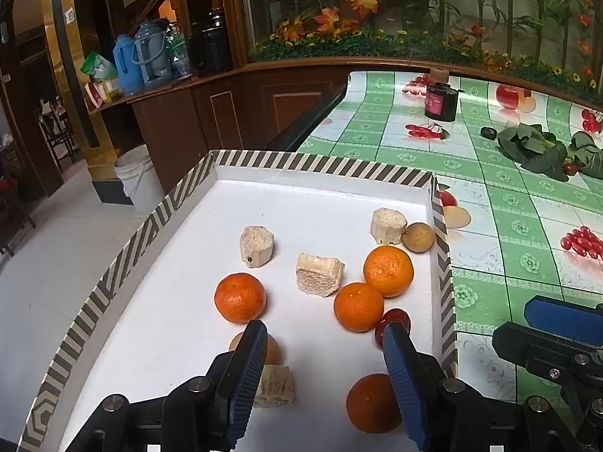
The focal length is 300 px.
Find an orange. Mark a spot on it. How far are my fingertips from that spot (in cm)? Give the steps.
Where the fingertips would meet: pixel (323, 336), depth ≈ 13.1 cm
Orange: pixel (358, 305), depth ≈ 17.2 cm
Ahead = object depth - fingertip depth = 17.2 - 13.1 = 4.1 cm
Right of the fingertips ≈ 2.0 cm
Down from the fingertips ≈ -0.7 cm
Total distance = √(ahead² + right² + down²) = √(4.1² + 2.0² + (-0.7)²) = 4.6 cm
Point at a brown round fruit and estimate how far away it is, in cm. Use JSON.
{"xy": [372, 406], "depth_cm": 12.7}
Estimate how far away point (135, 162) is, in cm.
146.3
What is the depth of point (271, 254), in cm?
23.0
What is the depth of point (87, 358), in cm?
14.7
